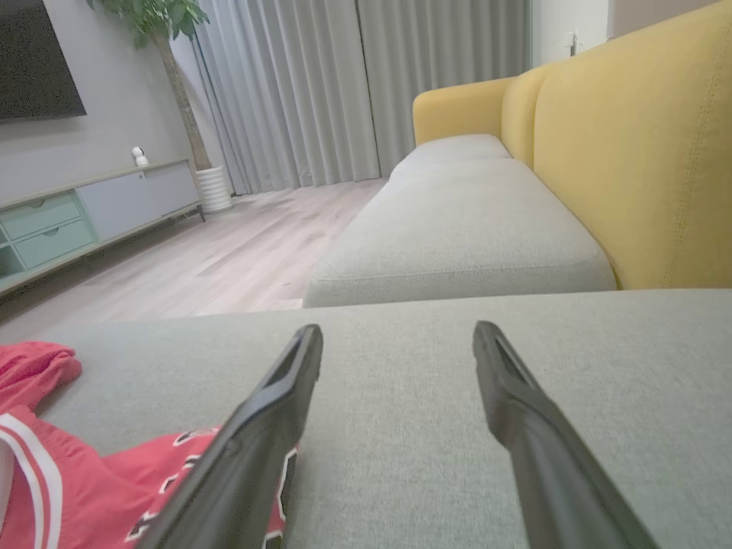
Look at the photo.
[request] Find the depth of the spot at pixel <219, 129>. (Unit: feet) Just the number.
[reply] 13.3
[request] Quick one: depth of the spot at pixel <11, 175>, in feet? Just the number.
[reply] 7.4
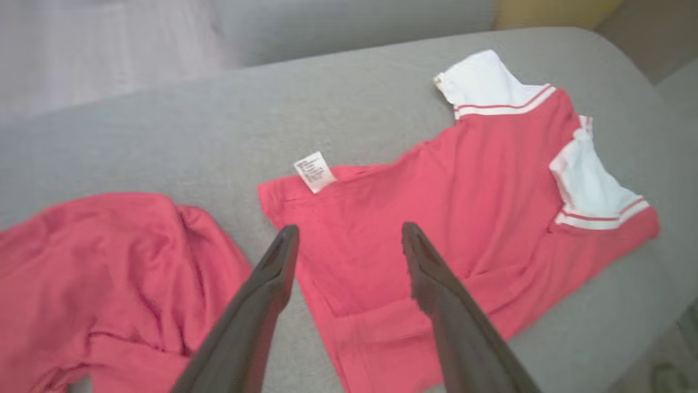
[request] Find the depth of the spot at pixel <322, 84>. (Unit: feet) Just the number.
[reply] 1.0
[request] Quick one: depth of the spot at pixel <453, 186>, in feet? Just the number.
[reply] 0.9
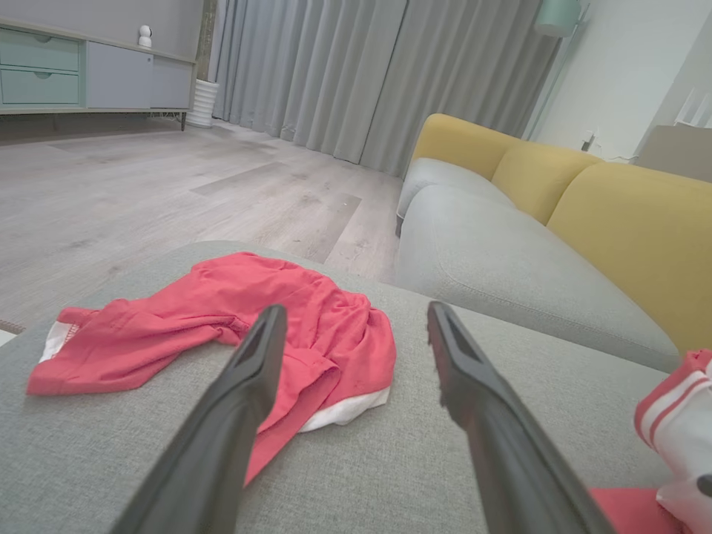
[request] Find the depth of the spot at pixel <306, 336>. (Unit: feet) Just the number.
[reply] 1.0
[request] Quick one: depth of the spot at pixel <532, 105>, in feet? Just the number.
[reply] 11.5
